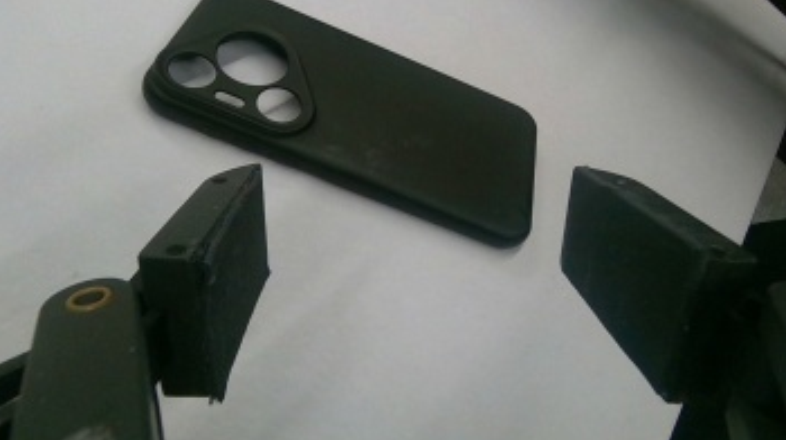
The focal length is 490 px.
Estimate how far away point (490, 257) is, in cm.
20.0
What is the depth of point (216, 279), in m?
0.074
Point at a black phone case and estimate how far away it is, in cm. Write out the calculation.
Pixel: (400, 133)
Edges: (171, 38), (531, 190)
Span in the image = sqrt((531 - 171)^2 + (190 - 38)^2) = 391 px
Real span ≈ 16.3 cm
Depth = focal length * real span / span in the image = 490 * 16.3 / 391 = 20.4 cm
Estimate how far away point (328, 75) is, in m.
0.210
